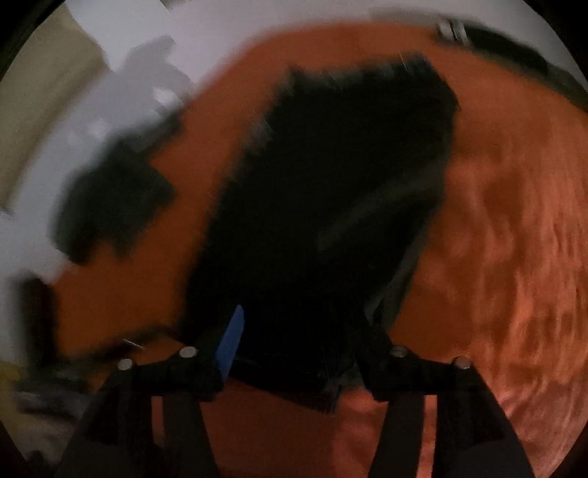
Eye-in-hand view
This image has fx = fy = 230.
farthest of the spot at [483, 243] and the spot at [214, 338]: The spot at [483, 243]
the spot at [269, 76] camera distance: 441 millimeters
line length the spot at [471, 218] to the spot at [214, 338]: 236 millimeters
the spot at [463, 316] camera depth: 145 millimeters
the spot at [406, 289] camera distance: 172 millimeters
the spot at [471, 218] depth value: 170 millimeters
